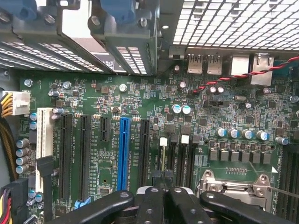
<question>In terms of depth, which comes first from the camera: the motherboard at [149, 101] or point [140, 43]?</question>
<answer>Point [140, 43]</answer>
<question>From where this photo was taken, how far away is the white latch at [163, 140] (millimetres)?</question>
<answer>170 millimetres</answer>
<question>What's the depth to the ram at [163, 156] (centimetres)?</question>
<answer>17.8 centimetres</answer>
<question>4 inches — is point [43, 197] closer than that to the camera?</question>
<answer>Nope</answer>
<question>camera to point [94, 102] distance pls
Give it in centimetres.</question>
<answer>19.1 centimetres</answer>
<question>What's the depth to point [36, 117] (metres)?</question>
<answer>0.185 metres</answer>
